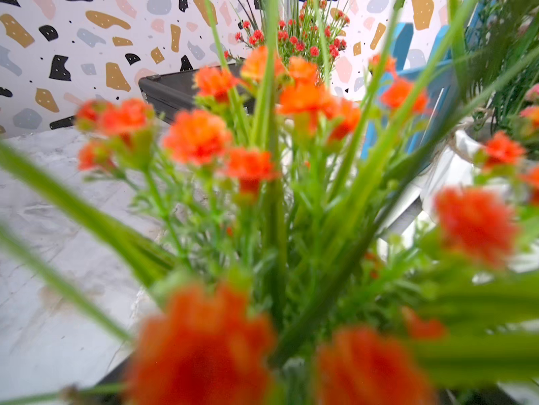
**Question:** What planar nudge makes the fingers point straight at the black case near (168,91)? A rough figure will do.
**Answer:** Move 0.22 m to the left and 0.07 m up.

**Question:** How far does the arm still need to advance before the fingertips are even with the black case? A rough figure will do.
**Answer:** 0.35 m more.

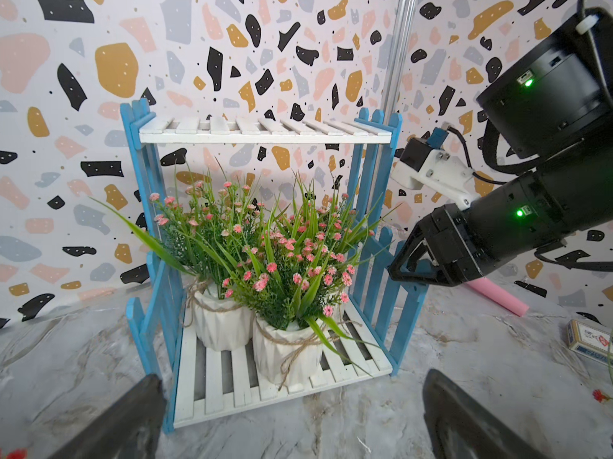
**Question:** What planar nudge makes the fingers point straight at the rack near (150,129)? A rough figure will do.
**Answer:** Move 0.13 m to the left and 0.06 m up.

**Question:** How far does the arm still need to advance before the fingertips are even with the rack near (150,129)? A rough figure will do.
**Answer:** 0.20 m more.

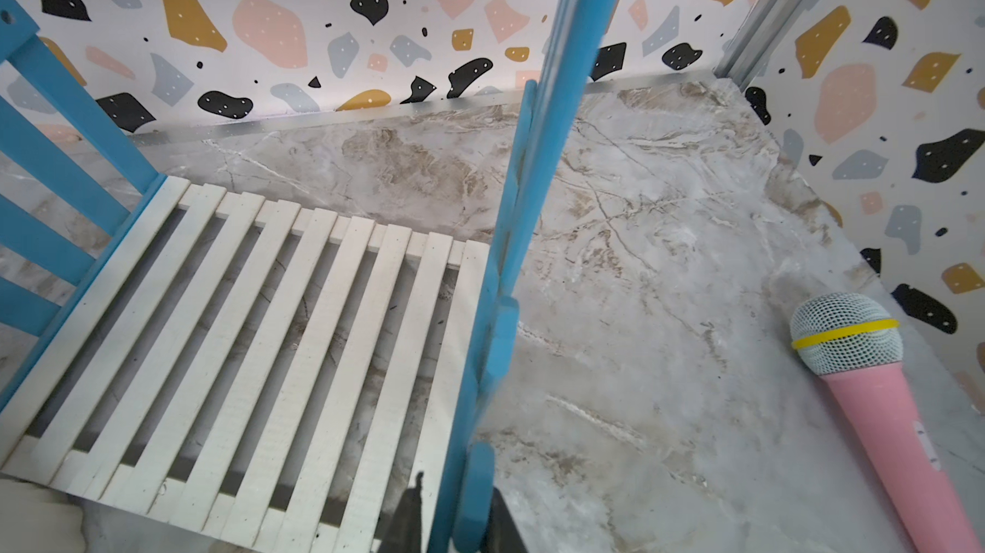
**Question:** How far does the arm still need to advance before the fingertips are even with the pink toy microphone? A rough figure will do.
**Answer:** 0.14 m more.

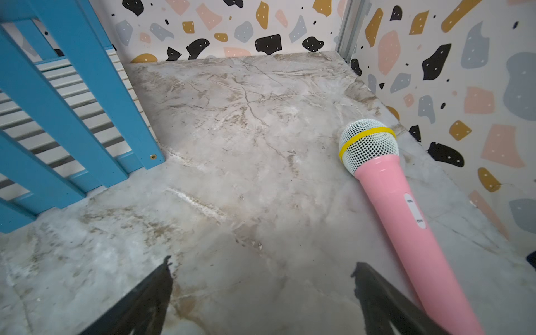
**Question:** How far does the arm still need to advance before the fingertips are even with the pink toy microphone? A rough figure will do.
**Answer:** 0.10 m more.

